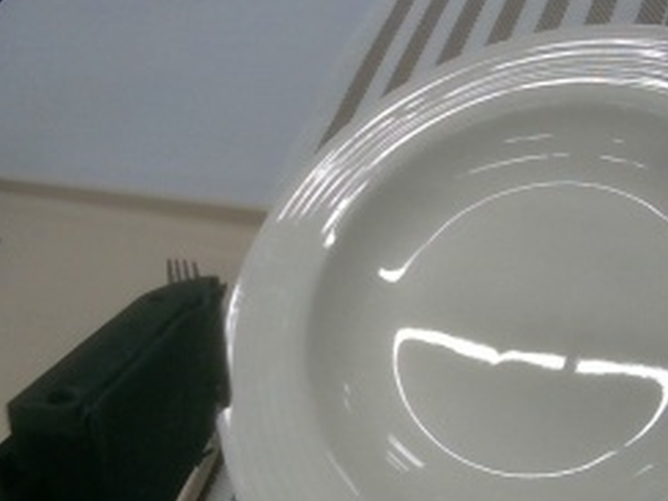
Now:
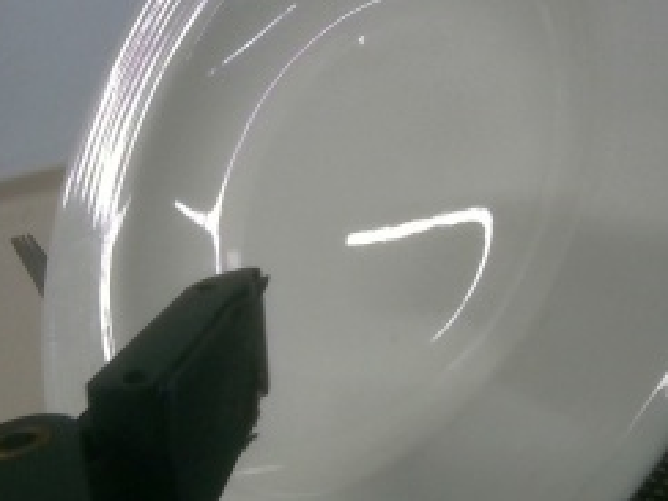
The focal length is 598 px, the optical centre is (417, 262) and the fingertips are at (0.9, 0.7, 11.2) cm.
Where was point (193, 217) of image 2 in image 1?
[381, 278]
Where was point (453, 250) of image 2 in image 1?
[632, 398]
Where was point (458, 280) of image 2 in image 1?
[624, 426]
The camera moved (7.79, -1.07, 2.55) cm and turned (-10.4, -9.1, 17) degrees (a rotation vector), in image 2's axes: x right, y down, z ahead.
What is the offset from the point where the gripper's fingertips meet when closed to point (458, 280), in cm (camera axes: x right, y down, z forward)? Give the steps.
Match in image 1: (624, 426)
Lens distortion: small
Corrected for the turn = (624, 426) rotated by (10.4, 9.1, -17) degrees = (756, 238)
Shift in x = 756 - 458 = 298 px
Pixels from centre = 756 - 417 = 339 px
Depth = (focal length × move right - pixels from centre × move ahead) / shift = (598 × 7.79 - 339 × 2.55) / 298 = (4658.42 - 864.45) / 298 = 3793.97 / 298 = 12.7 cm
Right of the camera = (x - centre x) × depth / focal length = (458 - 417) × 12.7 / 598 = 0.9 cm
Down from the camera = (y - centre y) × depth / focal length = (280 - 262) × 12.7 / 598 = 0.4 cm
Offset = (right, down, depth) - fingertips = (0.9, 0.4, 12.7) - (0.9, 0.7, 11.2) = (0.0, -0.3, 1.5) cm
Is that point where the fingertips would close? no
